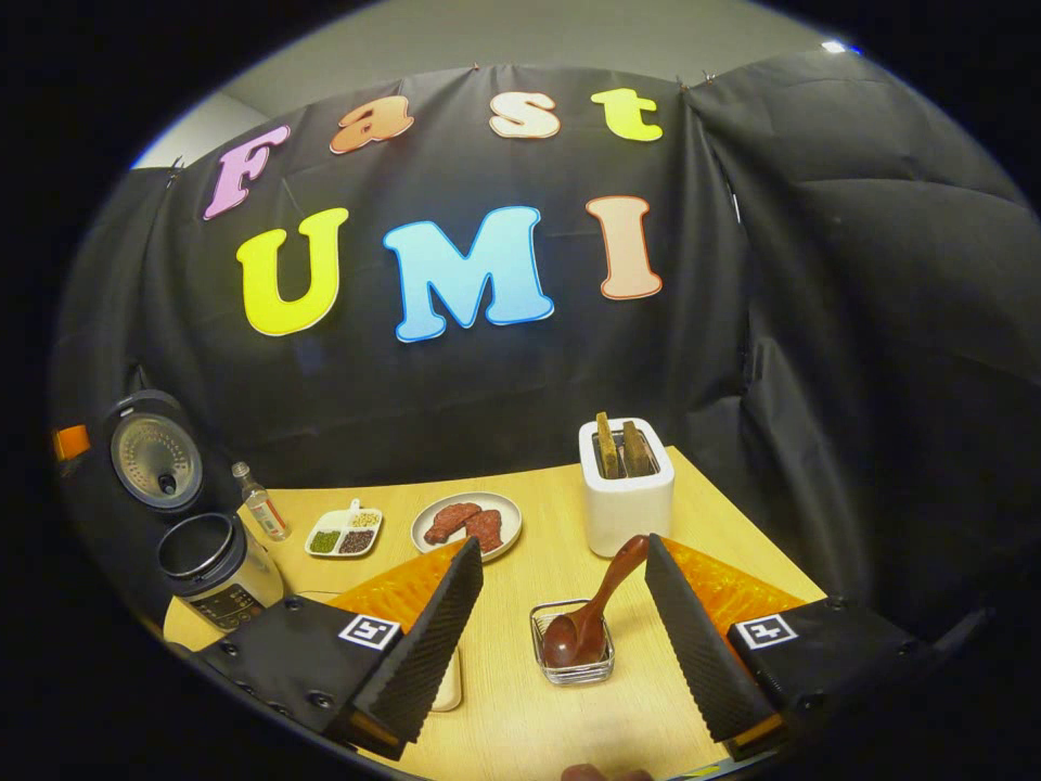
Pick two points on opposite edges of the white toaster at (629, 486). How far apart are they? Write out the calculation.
Actual size ≈ 11.8 cm
Edge pixels: (585, 490), (674, 482)
Size in the image = √((674 - 585)² + (490 - 482)²) = 89 px
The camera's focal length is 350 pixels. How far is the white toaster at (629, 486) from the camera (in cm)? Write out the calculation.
Depth = focal length × actual size / size in the image = 350 × 11.8 / 89 = 46.4 cm
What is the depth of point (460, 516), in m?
0.578
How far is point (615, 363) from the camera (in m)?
0.858
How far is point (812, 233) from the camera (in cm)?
59.2
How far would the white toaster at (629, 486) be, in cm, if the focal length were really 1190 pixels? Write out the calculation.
Depth = focal length × actual size / size in the image = 1190 × 11.8 / 89 = 157.8 cm
